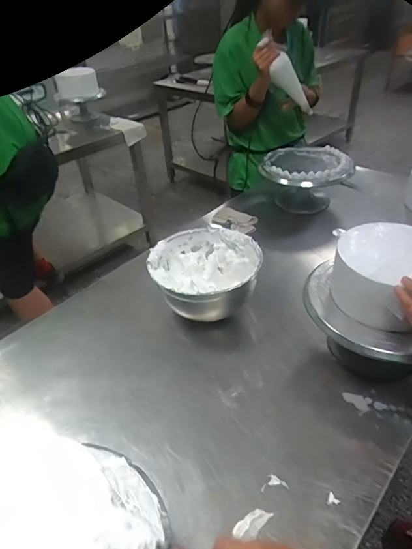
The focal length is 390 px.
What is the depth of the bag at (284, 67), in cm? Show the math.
Opposite edges: (269, 30), (305, 114)
True size ≈ 26.0 cm
Apparent size = sqrt((305 - 269)^2 + (114 - 30)^2) = 91 px
Distance from the camera = focal length * true size / apparent size = 390 * 26.0 / 91 = 111.4 cm
